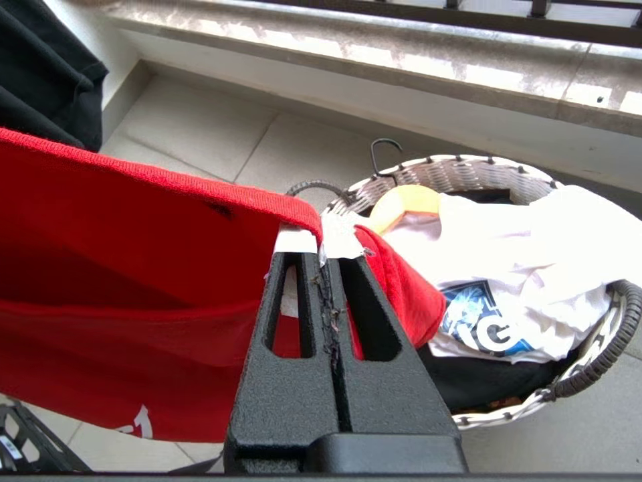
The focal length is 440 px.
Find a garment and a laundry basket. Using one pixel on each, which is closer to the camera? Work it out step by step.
Garment: pixel (521, 262), depth ≈ 49.7 cm
Laundry basket: pixel (447, 173), depth ≈ 60.8 cm
Depths: 49.7 < 60.8
Closer: garment
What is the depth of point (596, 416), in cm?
69.3
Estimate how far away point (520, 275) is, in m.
0.498
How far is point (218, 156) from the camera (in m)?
1.254
